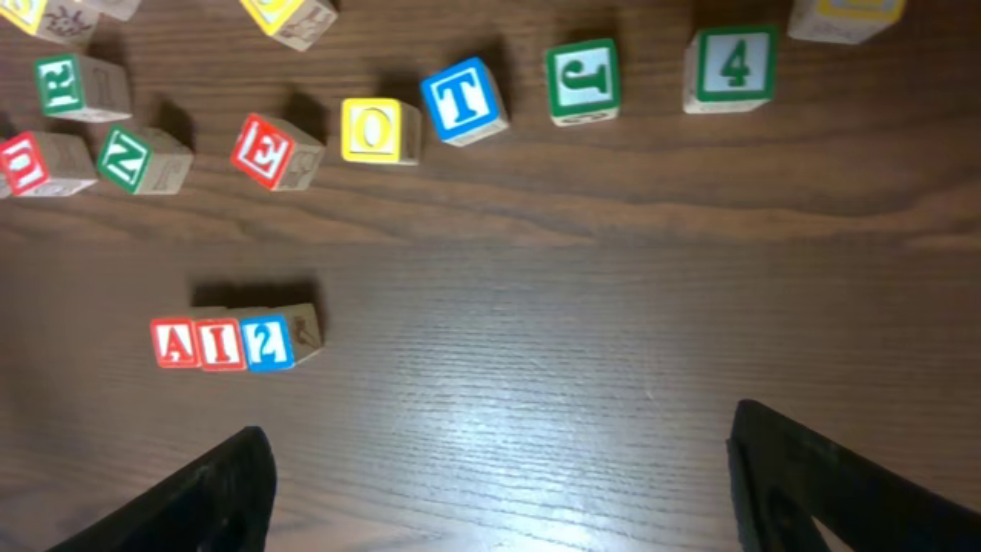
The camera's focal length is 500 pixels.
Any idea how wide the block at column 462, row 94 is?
3.2 cm
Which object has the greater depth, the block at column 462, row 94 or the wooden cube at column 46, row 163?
The wooden cube
